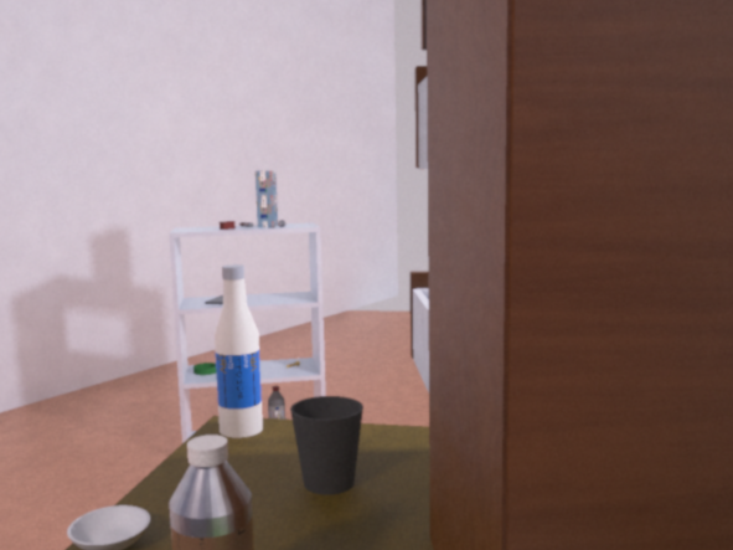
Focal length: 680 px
Not the pixel distance, the real one: how far is the bottle at pixel [237, 360] from the bowl at pixel [108, 529]? (Unit: cm)
=> 28.8
How far does the camera sit from the bowl at pixel [108, 529]? (Unit: cm)
=> 66.6
Depth reading at the bottle at pixel [237, 360]? (Unit: cm)
=> 90.3
Could you tell me how far apart the spot at [682, 18] and the cup at pixel [328, 442] really are? (Unit: cm)
=> 53.5
the cup at pixel [328, 442] or the spot at [248, 344] nearer to camera
=> cup at pixel [328, 442]
